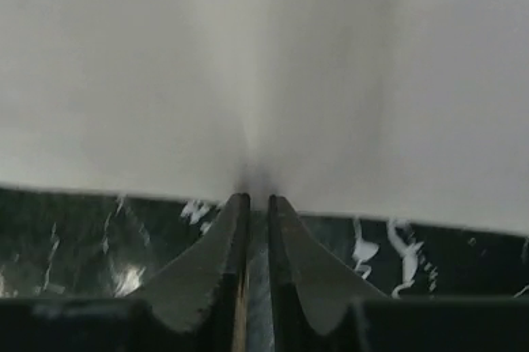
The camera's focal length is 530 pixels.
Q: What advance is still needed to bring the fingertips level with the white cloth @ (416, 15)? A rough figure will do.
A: 1 in
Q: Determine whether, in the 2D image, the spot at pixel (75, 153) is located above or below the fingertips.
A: above
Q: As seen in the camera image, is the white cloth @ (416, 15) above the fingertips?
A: yep
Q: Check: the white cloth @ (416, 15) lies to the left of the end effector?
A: nope
